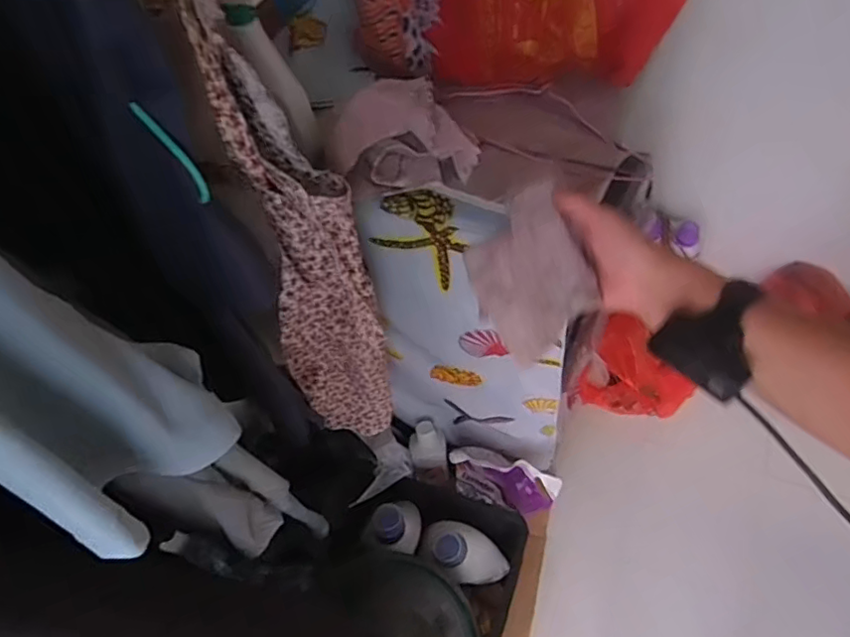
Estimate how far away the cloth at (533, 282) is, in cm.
51.8
